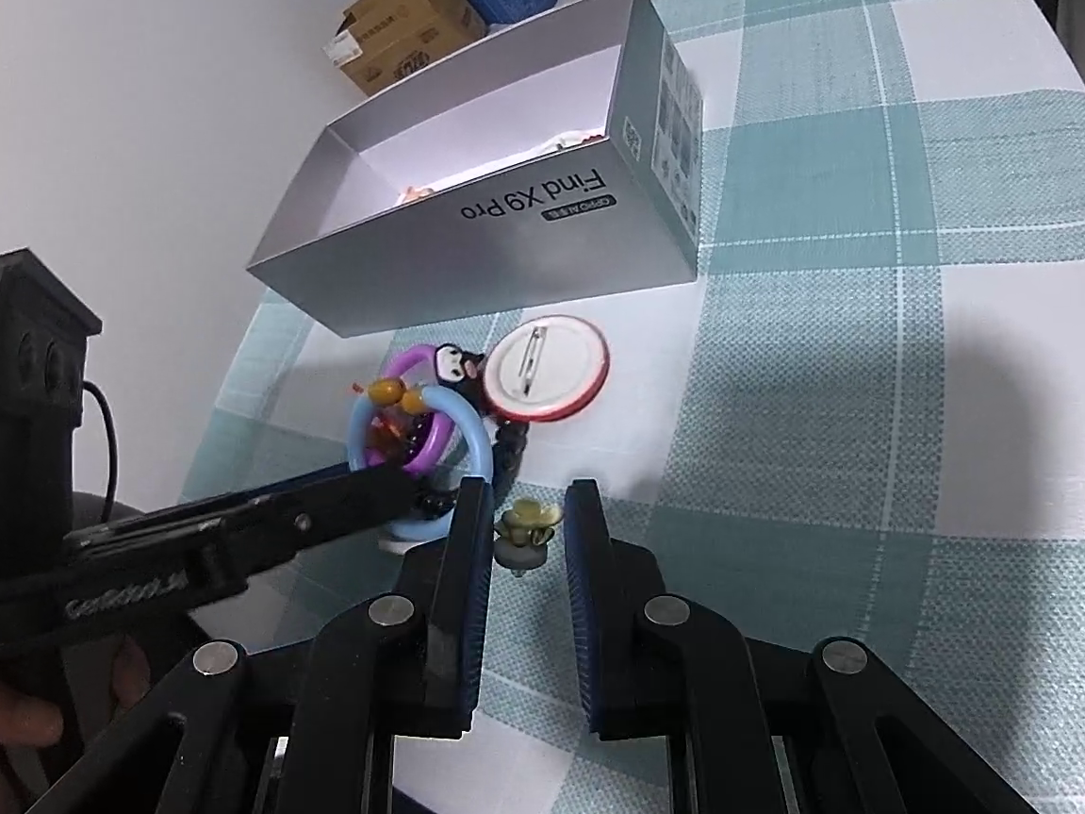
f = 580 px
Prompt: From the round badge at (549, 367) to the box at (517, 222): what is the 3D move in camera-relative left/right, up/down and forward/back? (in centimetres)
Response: Left: 1.0 centimetres / up: 4.5 centimetres / back: 1.8 centimetres

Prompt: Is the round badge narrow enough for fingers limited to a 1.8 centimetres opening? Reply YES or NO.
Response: NO

